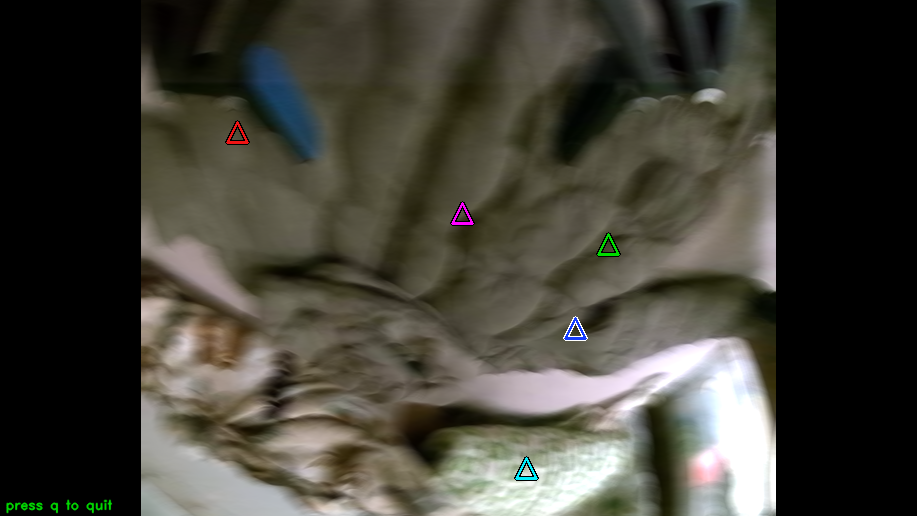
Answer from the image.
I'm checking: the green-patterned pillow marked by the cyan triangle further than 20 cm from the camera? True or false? True.
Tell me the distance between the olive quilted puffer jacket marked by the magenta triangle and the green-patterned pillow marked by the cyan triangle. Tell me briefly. My estimate is 45 cm.
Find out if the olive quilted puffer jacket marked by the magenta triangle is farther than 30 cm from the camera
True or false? False.
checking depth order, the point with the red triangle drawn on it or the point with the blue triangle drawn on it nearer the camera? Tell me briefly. Going with the point with the red triangle drawn on it.
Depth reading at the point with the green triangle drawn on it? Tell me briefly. It's roughly 21 cm from the lens.
